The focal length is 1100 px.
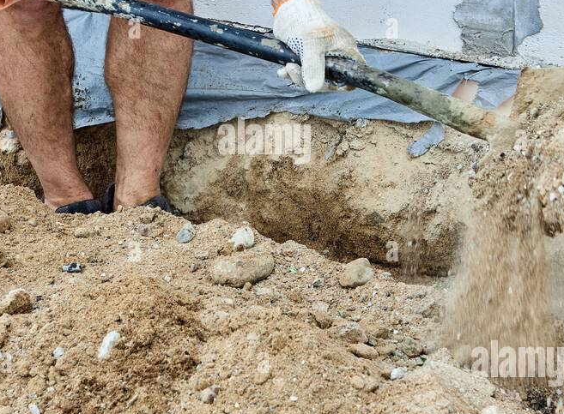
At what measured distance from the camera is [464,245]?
8.55 feet

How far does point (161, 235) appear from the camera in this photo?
2859mm

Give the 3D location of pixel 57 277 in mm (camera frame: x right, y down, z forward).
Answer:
(-541, 169, 2651)

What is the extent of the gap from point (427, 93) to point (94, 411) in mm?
925

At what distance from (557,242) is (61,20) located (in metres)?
1.61

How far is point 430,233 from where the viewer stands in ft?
10.1

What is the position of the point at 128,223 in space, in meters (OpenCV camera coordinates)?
(-0.41, 0.04, 2.92)

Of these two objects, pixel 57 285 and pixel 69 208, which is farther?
pixel 69 208

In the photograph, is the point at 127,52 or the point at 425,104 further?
the point at 127,52

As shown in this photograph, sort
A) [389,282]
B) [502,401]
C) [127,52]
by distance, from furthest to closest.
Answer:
[127,52], [389,282], [502,401]

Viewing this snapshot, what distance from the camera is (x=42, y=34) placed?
3.09 metres

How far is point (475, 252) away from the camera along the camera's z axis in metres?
2.48

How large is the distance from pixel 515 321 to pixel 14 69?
162cm

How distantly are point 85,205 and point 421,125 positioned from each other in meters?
1.01

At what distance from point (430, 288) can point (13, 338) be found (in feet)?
3.14

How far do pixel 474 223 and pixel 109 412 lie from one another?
3.04 feet

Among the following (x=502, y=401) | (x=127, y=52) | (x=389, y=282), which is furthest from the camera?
(x=127, y=52)

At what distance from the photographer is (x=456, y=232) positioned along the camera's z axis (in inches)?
119

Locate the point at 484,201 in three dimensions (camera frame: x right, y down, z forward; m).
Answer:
(0.45, -0.01, 2.46)

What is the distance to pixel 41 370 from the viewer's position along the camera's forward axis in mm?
2183

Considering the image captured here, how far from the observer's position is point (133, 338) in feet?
7.25

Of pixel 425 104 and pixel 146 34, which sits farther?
pixel 146 34

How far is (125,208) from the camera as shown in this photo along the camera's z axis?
3143 millimetres
